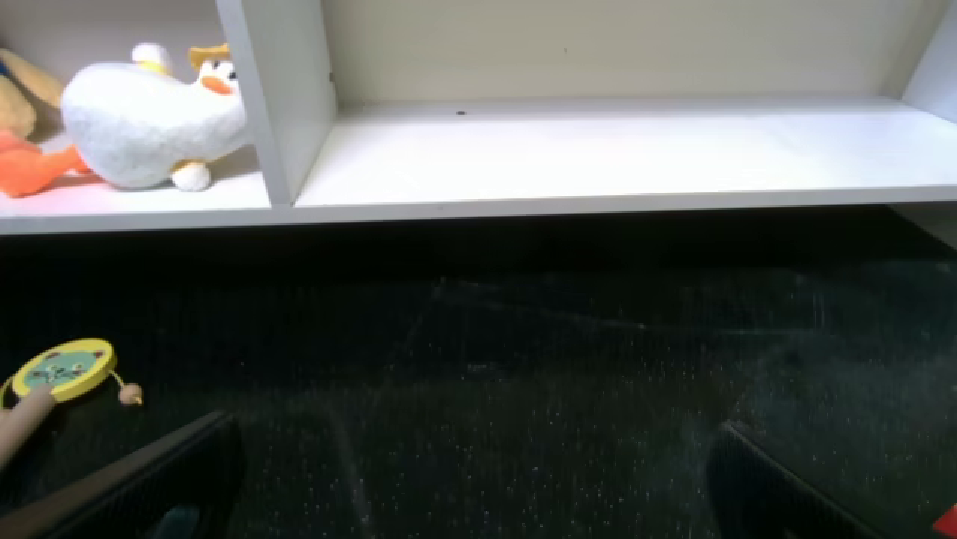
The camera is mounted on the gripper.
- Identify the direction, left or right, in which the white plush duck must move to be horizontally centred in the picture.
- Right
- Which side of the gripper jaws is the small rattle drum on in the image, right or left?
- Left
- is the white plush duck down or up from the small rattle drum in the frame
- Up
